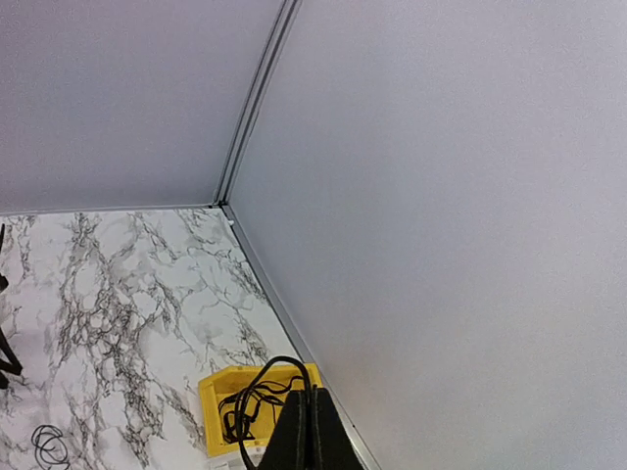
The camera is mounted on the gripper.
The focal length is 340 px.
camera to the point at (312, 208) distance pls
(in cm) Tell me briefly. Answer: About 60.4cm from the camera.
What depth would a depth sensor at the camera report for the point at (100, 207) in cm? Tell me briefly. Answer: 72.5cm.
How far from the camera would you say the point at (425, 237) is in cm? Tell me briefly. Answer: About 41.5cm from the camera.
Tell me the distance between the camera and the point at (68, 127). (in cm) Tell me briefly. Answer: Roughly 55.9cm from the viewpoint.
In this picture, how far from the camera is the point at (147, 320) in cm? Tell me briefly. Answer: Estimated at 52.9cm.
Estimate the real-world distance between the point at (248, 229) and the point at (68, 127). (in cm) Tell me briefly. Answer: 48.2cm or so.
